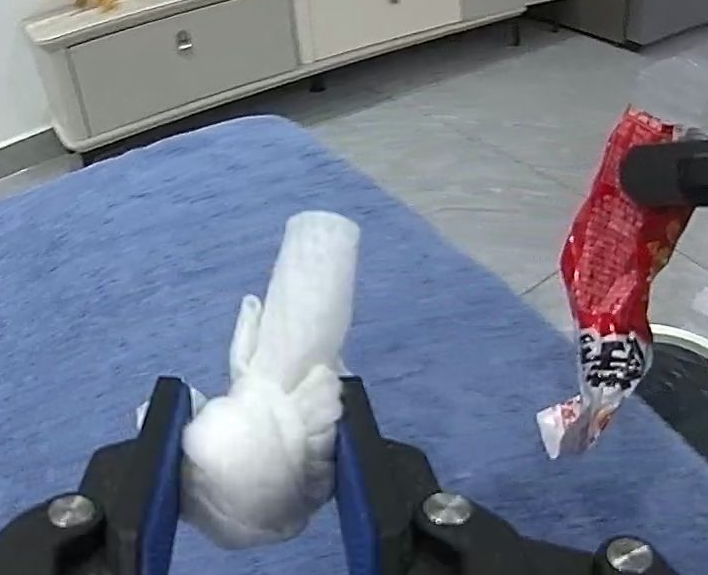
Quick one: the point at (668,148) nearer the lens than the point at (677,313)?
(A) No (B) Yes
B
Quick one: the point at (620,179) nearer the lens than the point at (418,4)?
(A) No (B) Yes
B
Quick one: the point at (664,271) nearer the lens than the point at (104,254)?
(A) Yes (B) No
B
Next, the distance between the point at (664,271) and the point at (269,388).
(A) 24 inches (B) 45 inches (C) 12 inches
B
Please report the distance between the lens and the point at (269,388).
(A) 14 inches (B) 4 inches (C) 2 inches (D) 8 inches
B
